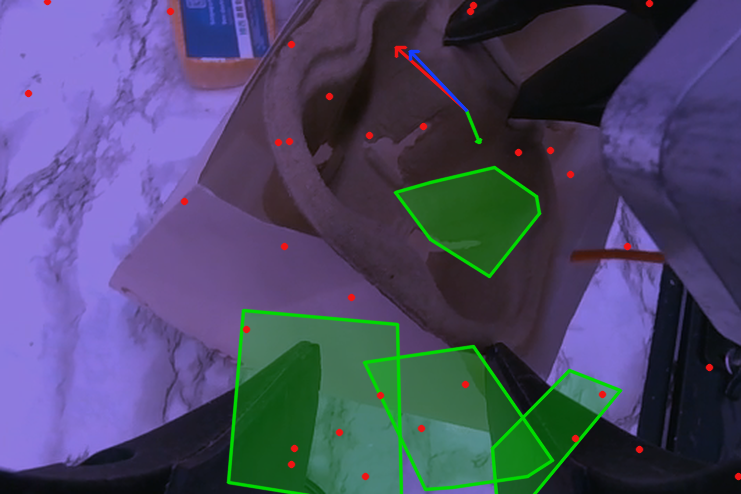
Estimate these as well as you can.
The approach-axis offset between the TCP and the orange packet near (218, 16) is 0.336 m.
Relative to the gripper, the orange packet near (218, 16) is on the left.
